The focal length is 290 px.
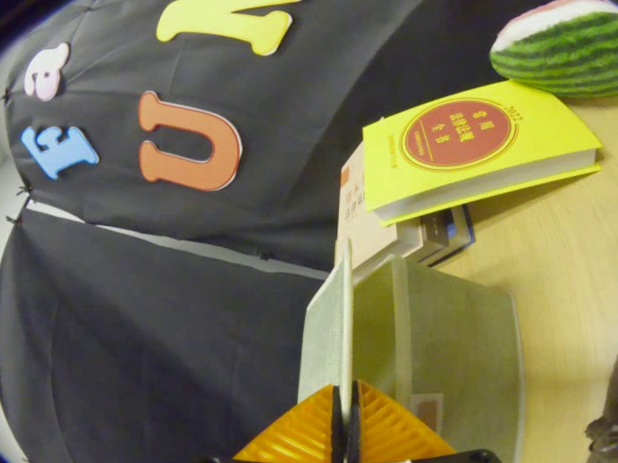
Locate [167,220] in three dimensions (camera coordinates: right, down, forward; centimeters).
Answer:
(-47.1, -5.5, 87.8)

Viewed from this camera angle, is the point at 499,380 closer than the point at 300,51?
Yes

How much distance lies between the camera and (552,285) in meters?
0.21

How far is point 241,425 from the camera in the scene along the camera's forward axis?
26.86 inches

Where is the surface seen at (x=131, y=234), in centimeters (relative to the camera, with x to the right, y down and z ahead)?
(-69.0, -1.0, 96.5)

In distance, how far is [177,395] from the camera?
0.68 meters

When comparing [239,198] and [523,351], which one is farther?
[239,198]

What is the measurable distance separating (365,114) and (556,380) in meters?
0.57

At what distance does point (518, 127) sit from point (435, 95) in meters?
0.28

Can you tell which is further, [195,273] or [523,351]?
[195,273]

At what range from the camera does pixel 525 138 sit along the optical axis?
21.8 centimetres

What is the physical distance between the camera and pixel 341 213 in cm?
51.6

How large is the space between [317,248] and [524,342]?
75.7cm

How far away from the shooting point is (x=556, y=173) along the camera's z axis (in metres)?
0.21

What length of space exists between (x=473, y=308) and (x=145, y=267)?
38.61 inches

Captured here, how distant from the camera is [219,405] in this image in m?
0.70

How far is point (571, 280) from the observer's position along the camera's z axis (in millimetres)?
190
